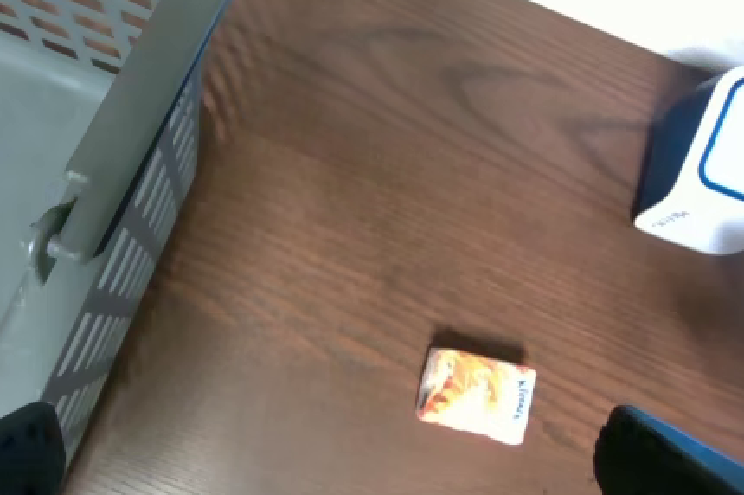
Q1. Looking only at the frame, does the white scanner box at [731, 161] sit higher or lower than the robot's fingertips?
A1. higher

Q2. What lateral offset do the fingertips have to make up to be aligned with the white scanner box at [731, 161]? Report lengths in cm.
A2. right: 29.4 cm

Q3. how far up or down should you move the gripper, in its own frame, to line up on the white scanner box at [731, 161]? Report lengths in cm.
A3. down: 5.6 cm

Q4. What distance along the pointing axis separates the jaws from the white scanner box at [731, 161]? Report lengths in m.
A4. 0.318 m

